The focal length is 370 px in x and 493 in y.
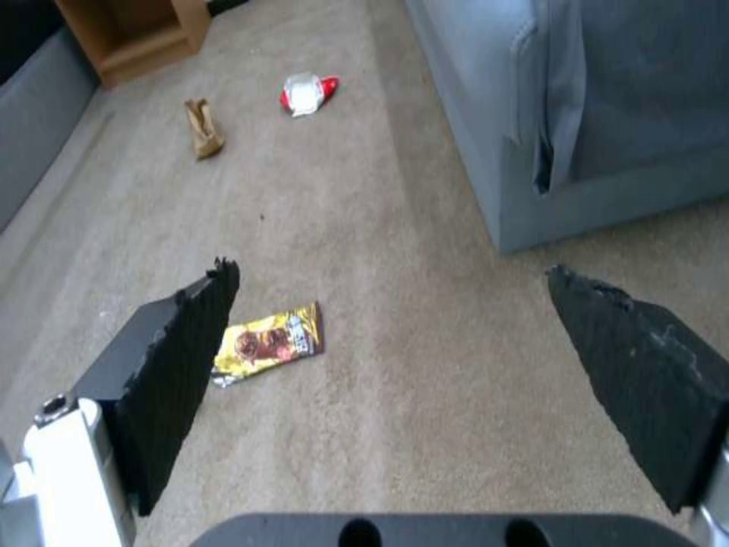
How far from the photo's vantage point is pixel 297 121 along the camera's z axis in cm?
96.6

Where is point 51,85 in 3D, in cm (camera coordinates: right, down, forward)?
(-110.0, -50.1, 129.2)

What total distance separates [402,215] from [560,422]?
0.365 meters

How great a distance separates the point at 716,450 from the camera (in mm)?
70

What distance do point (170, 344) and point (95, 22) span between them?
191.1 cm

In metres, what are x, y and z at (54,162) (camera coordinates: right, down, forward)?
(-1.036, -0.282, 1.227)

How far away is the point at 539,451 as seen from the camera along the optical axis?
41.7 centimetres

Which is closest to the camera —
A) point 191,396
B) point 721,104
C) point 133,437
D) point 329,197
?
point 133,437

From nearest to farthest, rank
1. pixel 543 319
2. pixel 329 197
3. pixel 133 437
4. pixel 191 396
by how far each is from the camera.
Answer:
pixel 133 437
pixel 191 396
pixel 543 319
pixel 329 197

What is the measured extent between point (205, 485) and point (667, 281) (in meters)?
0.649

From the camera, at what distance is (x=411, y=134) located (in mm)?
804

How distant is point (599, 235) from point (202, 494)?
2.060 ft

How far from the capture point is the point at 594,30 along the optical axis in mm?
321

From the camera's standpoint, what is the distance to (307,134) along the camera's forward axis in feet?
3.018

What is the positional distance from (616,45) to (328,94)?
0.757 m

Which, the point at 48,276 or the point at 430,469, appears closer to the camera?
the point at 430,469

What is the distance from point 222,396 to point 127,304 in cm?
32.9

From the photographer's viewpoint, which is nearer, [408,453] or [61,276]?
[408,453]

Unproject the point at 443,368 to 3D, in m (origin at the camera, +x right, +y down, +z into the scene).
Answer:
(0.108, 0.094, 0.500)

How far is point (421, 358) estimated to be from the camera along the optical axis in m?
0.515

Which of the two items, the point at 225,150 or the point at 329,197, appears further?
the point at 225,150

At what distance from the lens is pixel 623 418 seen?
0.092m

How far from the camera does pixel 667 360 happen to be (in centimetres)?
7.8
